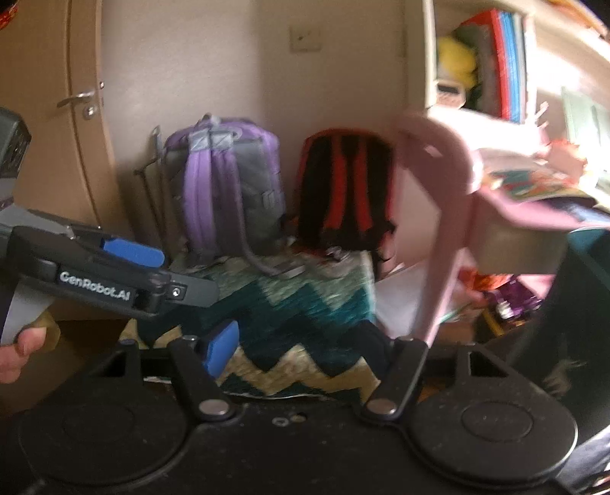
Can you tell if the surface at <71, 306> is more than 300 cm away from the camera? No.
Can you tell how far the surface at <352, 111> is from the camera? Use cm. 70.8
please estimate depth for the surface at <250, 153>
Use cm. 63.0
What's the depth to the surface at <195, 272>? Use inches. 31.0
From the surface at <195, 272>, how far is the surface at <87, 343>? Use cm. 82.1
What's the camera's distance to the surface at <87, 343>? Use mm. 1015
